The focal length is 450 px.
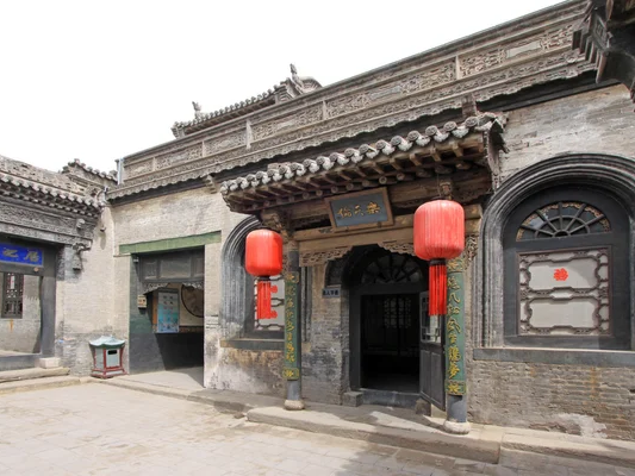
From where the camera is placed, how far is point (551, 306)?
5964mm

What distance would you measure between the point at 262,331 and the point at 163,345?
407 centimetres

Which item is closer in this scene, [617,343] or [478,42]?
[617,343]

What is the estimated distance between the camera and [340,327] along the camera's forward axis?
24.1 ft

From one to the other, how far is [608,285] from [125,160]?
10416 mm

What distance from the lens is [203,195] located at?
375 inches

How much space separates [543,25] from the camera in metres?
6.23

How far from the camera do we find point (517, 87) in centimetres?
621

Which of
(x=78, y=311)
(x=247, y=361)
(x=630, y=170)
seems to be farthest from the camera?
(x=78, y=311)

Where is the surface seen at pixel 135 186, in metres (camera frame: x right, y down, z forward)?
(-4.36, -1.24, 10.63)

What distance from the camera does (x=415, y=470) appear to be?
4.79m

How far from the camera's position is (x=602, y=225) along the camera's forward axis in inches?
228

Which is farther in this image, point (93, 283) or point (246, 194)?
point (93, 283)

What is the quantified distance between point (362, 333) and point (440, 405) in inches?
93.8

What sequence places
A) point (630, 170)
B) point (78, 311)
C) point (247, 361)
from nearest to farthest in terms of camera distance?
point (630, 170)
point (247, 361)
point (78, 311)

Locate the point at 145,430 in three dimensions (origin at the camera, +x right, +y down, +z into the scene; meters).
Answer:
(-2.45, 2.74, 6.34)

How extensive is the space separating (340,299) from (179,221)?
14.6 ft

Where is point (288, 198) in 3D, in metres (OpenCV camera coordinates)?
(-0.41, -0.57, 6.39)

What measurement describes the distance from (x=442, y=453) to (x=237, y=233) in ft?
17.8

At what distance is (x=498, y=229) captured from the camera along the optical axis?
6.24 metres

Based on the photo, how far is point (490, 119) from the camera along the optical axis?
4.77 meters

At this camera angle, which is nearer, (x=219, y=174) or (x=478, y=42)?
(x=478, y=42)

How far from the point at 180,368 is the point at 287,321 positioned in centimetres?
629
